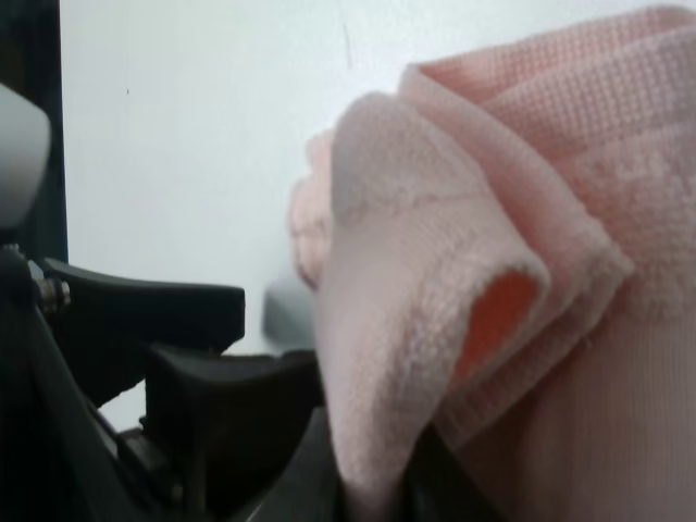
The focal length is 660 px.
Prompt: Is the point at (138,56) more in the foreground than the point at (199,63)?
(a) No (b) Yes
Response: a

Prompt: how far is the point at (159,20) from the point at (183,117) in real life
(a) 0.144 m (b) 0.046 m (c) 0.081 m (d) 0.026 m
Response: b

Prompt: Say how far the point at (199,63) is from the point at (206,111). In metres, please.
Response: 0.019 m

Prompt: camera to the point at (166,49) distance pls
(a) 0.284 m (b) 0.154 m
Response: a

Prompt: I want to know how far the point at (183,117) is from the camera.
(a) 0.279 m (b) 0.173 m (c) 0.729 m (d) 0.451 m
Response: a

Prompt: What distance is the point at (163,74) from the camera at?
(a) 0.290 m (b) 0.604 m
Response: a

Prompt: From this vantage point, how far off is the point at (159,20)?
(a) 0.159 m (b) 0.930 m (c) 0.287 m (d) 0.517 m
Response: c

